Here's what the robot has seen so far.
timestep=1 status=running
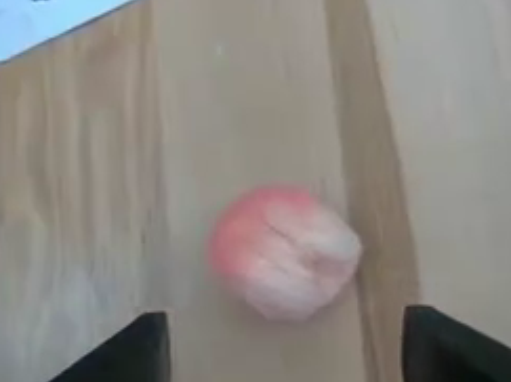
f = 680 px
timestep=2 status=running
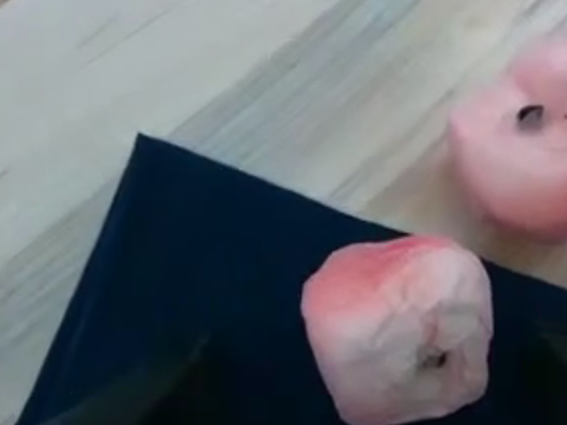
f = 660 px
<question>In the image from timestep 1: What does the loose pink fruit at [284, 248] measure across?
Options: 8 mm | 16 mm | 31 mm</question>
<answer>31 mm</answer>
